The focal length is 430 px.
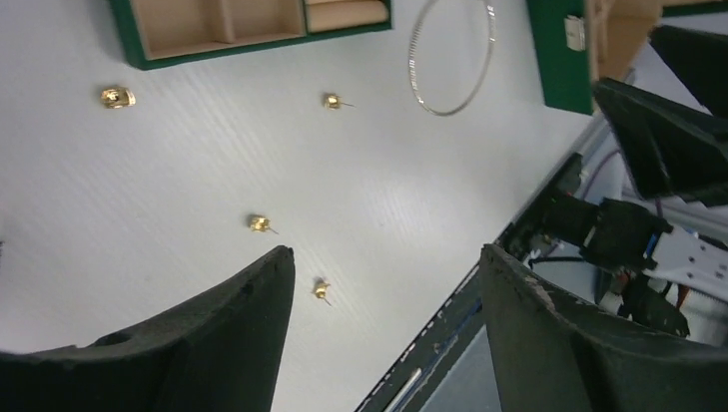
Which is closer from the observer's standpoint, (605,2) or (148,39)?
(148,39)

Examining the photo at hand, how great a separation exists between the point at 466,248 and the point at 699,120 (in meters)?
0.30

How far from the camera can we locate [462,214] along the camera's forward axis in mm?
460

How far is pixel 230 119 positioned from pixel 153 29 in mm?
61

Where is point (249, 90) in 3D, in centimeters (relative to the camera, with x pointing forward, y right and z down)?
(25.1, -6.6, -6.7)

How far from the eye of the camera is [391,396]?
1.601ft

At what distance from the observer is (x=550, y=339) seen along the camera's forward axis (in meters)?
0.08

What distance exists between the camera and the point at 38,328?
224 millimetres

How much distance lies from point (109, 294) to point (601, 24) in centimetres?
53.4

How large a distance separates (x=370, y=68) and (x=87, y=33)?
0.558ft

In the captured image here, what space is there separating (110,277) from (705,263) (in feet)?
1.84

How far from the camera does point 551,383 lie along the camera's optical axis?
80mm

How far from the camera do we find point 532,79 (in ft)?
1.52

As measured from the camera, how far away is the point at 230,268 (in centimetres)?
28.6

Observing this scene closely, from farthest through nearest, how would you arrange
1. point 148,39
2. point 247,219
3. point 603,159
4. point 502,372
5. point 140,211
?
point 603,159, point 247,219, point 140,211, point 148,39, point 502,372

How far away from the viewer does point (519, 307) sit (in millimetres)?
98

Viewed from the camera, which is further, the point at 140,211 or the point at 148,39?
the point at 140,211

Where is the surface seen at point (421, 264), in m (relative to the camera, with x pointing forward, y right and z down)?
(0.440, 0.060, 0.060)

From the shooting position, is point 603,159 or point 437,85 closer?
point 437,85

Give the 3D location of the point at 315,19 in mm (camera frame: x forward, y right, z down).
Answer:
(239, -27, -104)

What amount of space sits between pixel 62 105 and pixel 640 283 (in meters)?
0.58

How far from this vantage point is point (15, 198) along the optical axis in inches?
7.80

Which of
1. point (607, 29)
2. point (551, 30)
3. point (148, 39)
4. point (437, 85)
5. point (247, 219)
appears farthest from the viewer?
point (607, 29)
